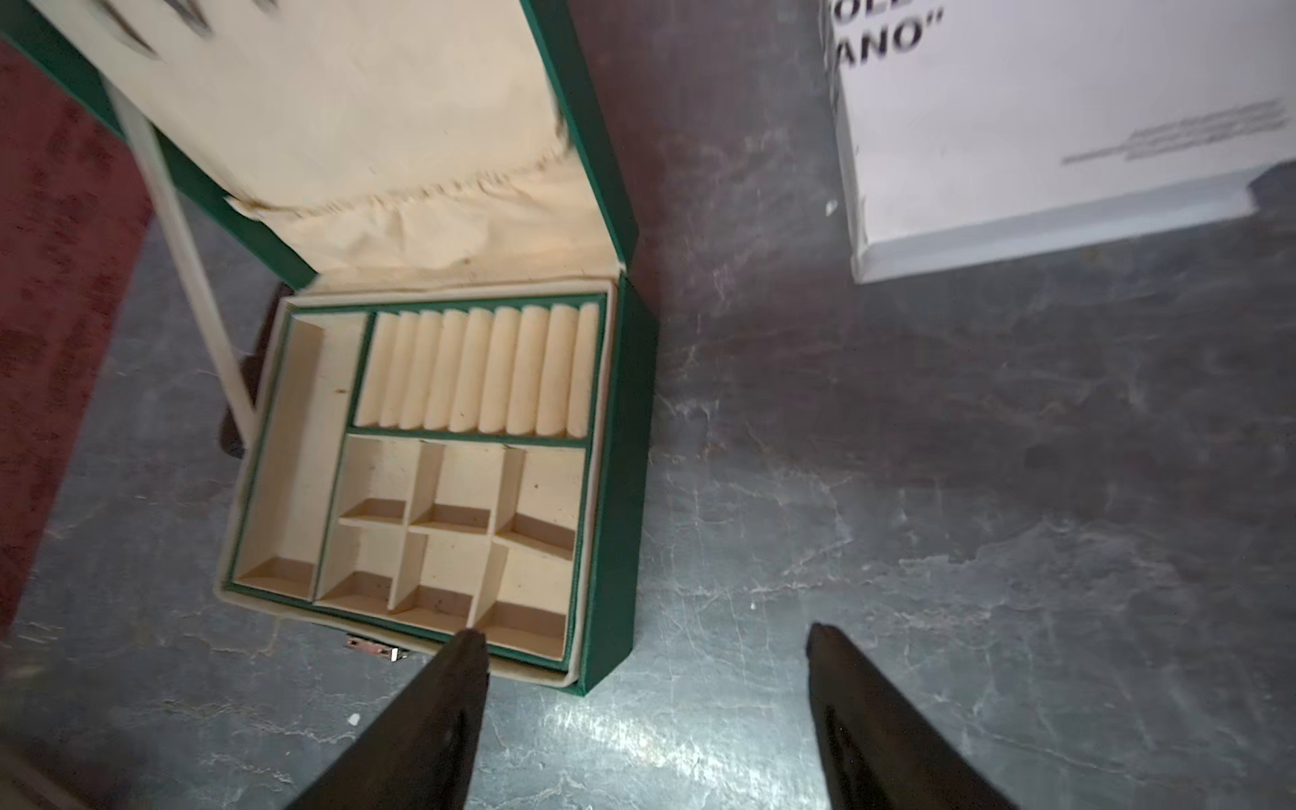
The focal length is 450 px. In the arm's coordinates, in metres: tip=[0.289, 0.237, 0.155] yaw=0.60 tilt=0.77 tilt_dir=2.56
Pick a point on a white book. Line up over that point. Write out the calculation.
White book: pixel (1041, 125)
Going straight down, the gripper lands at: (740, 574)
Error right in the image ≈ 0.136 m
Error up in the image ≈ 0.174 m
Image right, in the arm's axes = (cos(yaw), sin(yaw)) = (cos(0.60), sin(0.60)) = (0.825, 0.565)
Image up, in the arm's axes = (-sin(yaw), cos(yaw)) = (-0.565, 0.825)
Move = error right × image right + error up × image up = 0.136 × (0.825, 0.565) + 0.174 × (-0.565, 0.825) = (0.014, 0.220) m
Target = tip + move = (0.289, 0.237) + (0.014, 0.220) = (0.303, 0.457) m
Distance to move = √(0.014² + 0.220²) = 0.220 m
Lined up to begin with (within 0.02 m)? 0.220 ≥ 0.02, so no
